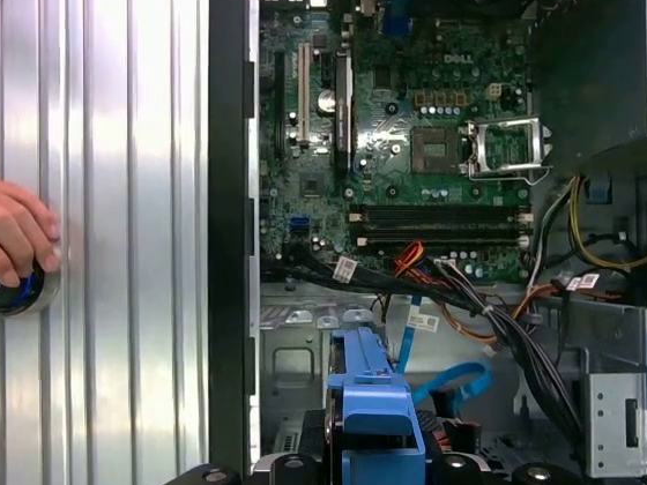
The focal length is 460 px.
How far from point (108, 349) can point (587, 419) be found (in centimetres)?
38.5

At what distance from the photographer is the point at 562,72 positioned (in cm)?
36.9

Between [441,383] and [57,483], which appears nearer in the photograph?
[441,383]

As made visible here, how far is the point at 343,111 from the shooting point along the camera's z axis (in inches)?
13.38

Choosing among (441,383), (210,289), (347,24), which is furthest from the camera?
(347,24)

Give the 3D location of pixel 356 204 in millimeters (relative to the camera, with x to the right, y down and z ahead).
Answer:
(28, -31, 389)

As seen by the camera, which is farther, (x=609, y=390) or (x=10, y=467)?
(x=10, y=467)

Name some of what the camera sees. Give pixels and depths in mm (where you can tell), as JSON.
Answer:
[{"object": "round knob", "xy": [10, 292], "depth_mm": 378}, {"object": "looping blue cable", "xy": [453, 381]}]

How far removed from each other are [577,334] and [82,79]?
1.549ft

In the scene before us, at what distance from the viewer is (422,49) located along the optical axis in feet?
1.355

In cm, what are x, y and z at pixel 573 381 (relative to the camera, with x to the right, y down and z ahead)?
(22.2, 12.4, 39.4)

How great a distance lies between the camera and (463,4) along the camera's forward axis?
13.81 inches

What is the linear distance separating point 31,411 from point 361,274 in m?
0.329

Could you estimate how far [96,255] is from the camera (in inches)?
16.59

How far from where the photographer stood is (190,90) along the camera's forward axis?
1.409 feet

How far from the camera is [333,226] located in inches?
15.87

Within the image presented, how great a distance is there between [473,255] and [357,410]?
305mm

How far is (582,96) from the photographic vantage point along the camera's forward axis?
0.340 meters
